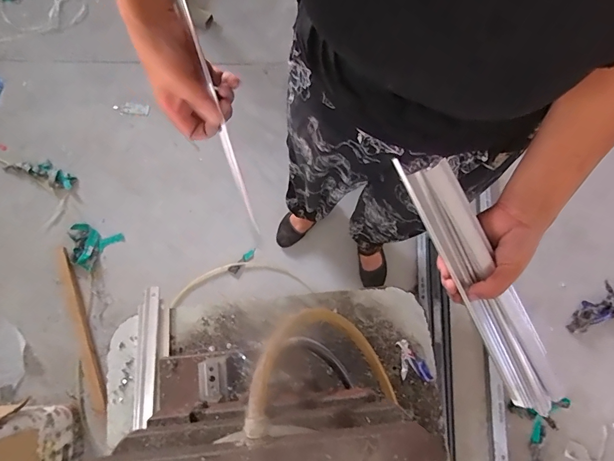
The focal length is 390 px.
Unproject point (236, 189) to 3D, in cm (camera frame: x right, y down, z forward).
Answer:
(-27.7, -15.9, 152.9)

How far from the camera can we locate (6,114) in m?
1.507

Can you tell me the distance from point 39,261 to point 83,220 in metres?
0.205

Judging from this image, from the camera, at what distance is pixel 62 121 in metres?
1.513

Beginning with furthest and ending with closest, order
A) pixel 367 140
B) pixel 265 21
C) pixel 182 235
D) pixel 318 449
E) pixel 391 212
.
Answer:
pixel 265 21, pixel 182 235, pixel 391 212, pixel 367 140, pixel 318 449

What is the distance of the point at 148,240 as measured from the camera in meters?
1.450

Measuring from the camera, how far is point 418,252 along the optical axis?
137.5 centimetres

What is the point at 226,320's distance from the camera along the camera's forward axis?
514 mm

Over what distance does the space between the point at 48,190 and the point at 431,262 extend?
143.0 centimetres

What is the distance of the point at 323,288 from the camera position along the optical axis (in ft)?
4.365

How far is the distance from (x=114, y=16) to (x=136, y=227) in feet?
2.967

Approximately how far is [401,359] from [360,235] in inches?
30.35

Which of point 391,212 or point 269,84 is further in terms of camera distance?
point 269,84

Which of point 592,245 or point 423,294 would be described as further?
point 592,245

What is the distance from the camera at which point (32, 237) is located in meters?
1.421

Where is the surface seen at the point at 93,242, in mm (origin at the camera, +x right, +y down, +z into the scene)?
(-768, 44, 1408)

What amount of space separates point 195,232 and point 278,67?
78.7 cm

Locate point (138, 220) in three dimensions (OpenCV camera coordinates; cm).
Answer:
(-62.7, -3.6, 146.3)

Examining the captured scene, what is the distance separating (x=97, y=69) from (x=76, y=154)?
1.183 feet

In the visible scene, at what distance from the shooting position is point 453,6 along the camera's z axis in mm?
266

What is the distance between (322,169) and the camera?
26.83 inches

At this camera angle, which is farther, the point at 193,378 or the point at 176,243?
the point at 176,243

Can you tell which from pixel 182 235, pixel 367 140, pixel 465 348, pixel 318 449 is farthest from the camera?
pixel 182 235
